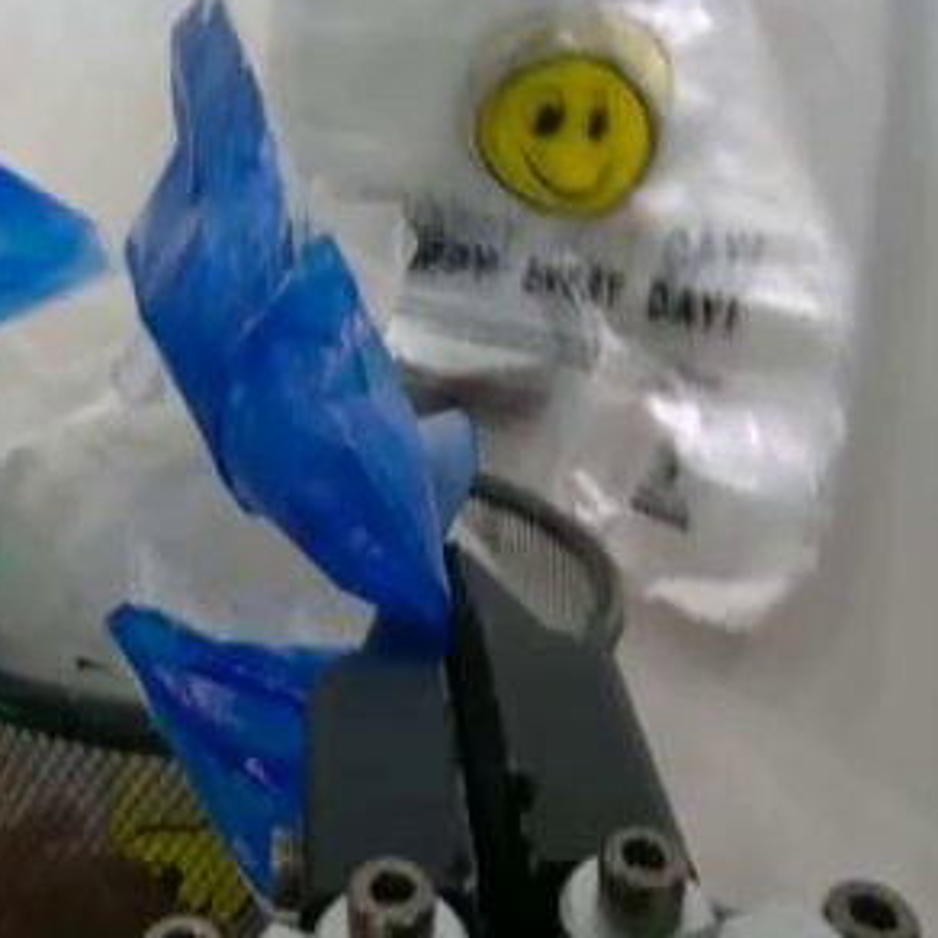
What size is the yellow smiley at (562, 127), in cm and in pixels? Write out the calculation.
Real size ≈ 8.6 cm
Edges: (508, 73), (628, 193)
Apparent size = sqrt((628 - 508)^2 + (193 - 73)^2) = 170 px
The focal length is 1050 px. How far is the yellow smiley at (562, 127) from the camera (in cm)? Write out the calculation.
Depth = focal length * real size / apparent size = 1050 * 8.6 / 170 = 53.1 cm
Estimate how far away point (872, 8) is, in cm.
41.0
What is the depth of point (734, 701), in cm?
56.9
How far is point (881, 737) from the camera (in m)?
0.53
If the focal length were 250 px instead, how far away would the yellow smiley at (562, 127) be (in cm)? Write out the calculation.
Depth = focal length * real size / apparent size = 250 * 8.6 / 170 = 12.6 cm
